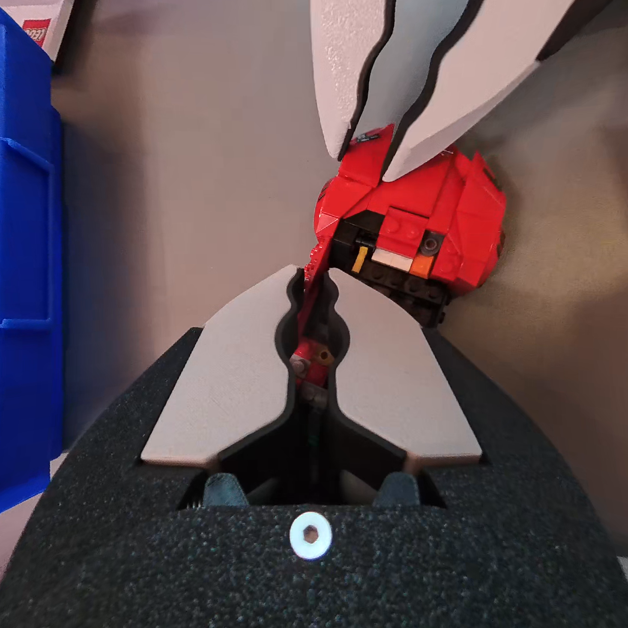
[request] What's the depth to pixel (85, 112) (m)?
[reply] Approximately 0.192 m.
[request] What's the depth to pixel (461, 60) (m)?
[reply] Approximately 0.096 m.
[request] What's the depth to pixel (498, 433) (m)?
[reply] Approximately 0.069 m.
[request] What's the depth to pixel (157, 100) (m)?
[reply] Approximately 0.186 m.
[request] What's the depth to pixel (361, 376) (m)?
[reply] Approximately 0.082 m.
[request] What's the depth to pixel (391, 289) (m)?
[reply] Approximately 0.143 m.
